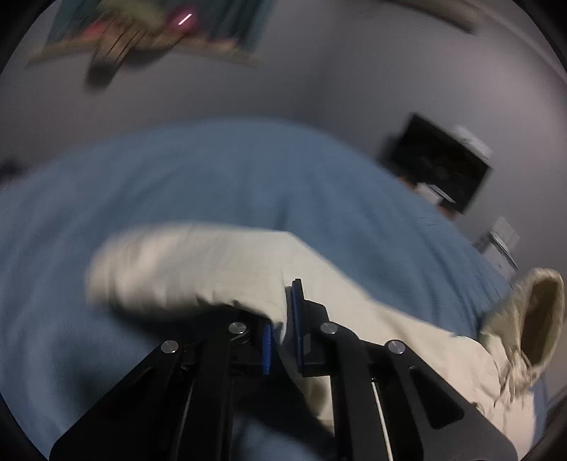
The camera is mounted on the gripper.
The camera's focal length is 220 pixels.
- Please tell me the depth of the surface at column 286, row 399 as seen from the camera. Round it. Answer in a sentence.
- The camera is 0.16 m from the surface at column 286, row 399.
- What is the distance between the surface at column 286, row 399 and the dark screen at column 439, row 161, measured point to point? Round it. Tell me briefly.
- Close to 1.69 m.
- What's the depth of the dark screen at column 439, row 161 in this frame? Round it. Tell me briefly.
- Looks like 1.23 m.
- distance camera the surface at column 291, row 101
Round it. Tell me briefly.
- Estimated at 1.80 m.
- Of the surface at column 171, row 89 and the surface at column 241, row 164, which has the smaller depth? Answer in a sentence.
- That would be the surface at column 241, row 164.
